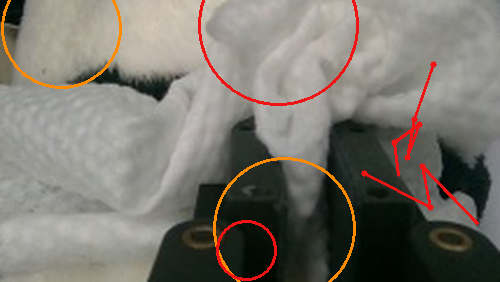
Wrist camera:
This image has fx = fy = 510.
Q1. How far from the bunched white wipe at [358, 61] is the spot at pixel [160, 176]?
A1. Close to 0.043 m.

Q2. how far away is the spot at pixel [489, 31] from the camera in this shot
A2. Estimated at 0.089 m.

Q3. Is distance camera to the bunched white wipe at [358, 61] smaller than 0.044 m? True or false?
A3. false

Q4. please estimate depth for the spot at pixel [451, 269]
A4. It's roughly 0.062 m from the lens.

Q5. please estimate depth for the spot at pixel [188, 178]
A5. I'd say 0.096 m.

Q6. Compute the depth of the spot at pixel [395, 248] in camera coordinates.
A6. Its depth is about 0.073 m.

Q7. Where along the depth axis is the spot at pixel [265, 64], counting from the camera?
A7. 0.093 m or so.

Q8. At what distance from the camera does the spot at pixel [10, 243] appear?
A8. I'd estimate 0.104 m.

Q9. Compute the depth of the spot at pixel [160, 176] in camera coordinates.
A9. Approximately 0.097 m.

